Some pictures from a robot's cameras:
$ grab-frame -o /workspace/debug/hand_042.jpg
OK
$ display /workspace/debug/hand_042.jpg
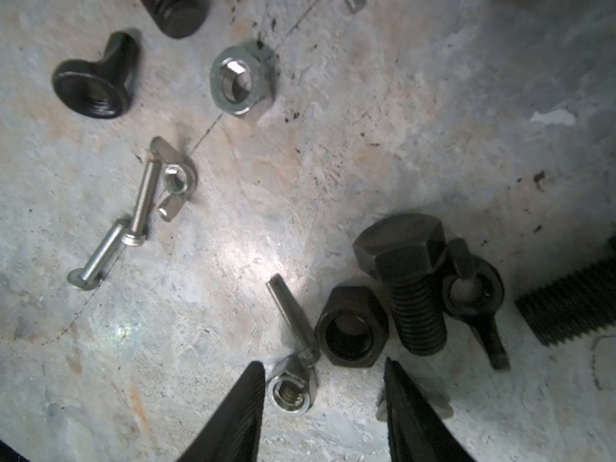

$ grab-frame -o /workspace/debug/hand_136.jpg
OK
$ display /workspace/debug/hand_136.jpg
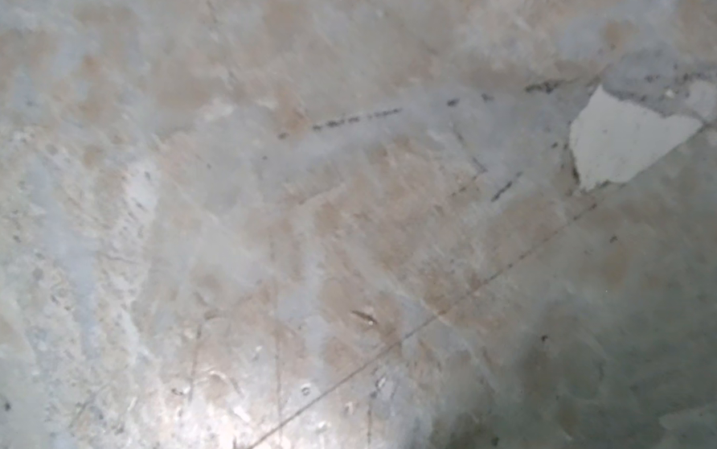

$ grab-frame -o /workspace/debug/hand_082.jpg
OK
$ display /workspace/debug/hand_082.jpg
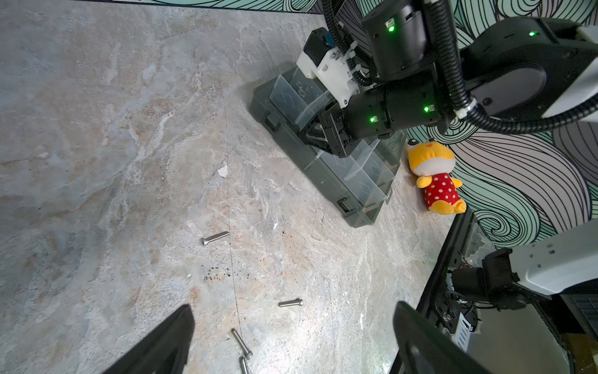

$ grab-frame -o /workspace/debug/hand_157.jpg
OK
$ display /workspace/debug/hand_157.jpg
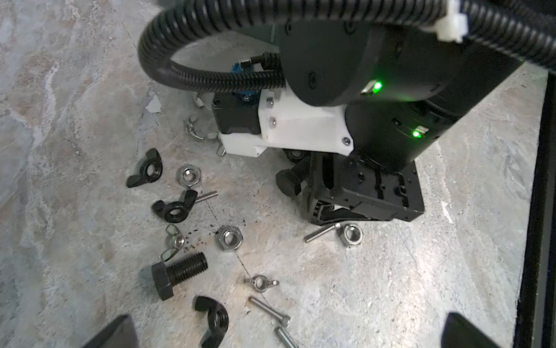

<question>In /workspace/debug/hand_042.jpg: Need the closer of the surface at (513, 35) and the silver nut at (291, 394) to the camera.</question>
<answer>surface at (513, 35)</answer>
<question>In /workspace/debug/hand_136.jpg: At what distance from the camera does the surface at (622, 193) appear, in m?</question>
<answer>0.089</answer>
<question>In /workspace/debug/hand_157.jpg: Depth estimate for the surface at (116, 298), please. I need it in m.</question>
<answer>0.265</answer>
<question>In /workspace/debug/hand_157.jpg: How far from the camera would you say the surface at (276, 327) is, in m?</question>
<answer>0.268</answer>
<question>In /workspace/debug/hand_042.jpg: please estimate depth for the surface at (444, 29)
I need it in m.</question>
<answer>0.076</answer>
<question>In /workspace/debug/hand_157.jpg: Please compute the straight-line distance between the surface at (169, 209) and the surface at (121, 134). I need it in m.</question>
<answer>0.096</answer>
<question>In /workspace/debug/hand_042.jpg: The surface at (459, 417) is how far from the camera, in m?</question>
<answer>0.099</answer>
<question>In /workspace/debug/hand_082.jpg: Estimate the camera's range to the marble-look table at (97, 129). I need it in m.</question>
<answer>0.262</answer>
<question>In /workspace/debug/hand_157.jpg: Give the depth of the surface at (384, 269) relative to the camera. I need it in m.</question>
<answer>0.295</answer>
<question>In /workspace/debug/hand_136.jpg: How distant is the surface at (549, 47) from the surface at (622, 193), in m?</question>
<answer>0.027</answer>
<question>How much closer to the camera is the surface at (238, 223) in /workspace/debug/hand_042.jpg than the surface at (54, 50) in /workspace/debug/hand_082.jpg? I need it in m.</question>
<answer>0.166</answer>
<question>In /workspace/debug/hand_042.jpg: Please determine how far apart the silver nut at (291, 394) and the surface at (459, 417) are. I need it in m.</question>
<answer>0.066</answer>
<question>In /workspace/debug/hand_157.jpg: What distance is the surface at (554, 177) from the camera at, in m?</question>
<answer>0.356</answer>
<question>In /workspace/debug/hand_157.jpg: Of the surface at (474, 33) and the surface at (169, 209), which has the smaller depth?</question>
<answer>surface at (474, 33)</answer>
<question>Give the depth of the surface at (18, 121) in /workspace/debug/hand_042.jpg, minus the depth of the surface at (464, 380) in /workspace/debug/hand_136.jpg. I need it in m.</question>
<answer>0.024</answer>
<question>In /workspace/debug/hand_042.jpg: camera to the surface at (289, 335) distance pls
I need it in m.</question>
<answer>0.109</answer>
